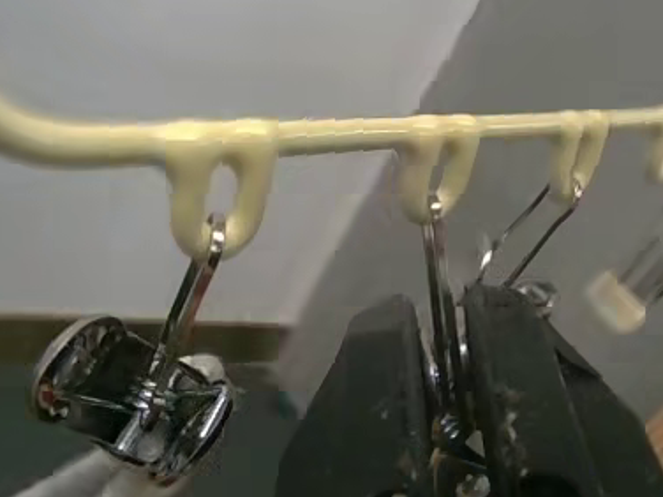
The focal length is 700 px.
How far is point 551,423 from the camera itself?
68mm

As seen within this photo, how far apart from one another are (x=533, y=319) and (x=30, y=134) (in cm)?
7.1

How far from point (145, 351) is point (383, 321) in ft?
0.194

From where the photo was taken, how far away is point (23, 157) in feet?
0.329

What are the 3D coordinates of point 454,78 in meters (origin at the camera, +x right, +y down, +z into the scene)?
(0.179, -0.243, 0.997)

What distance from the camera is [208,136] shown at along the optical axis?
0.097 metres

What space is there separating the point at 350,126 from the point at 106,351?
65 millimetres

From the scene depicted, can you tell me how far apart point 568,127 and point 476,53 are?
2.814ft

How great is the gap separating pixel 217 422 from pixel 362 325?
4.9 cm

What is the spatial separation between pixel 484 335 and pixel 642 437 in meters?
0.023

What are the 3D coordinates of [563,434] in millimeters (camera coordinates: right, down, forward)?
(23, 18, 67)

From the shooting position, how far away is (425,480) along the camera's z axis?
6.7 cm

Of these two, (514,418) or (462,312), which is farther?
(462,312)

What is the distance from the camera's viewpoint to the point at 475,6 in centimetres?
103.7

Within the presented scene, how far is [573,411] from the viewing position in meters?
0.071

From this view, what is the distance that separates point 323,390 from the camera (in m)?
0.081

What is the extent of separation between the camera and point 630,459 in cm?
6.6

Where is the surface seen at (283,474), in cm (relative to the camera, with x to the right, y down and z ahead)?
(-0.5, 2.3, 7.1)

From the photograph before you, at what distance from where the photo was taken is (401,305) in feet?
0.332
